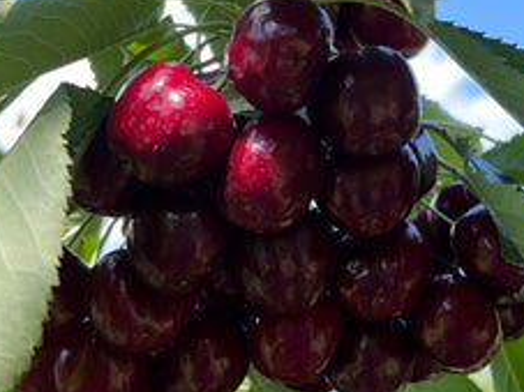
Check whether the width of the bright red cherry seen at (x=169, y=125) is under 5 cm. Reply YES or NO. YES
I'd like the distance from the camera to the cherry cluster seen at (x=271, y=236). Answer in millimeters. 390 mm
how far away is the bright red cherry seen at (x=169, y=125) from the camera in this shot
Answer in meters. 0.380 m
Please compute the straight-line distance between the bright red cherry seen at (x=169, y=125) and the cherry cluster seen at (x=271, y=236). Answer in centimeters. 3.4 cm
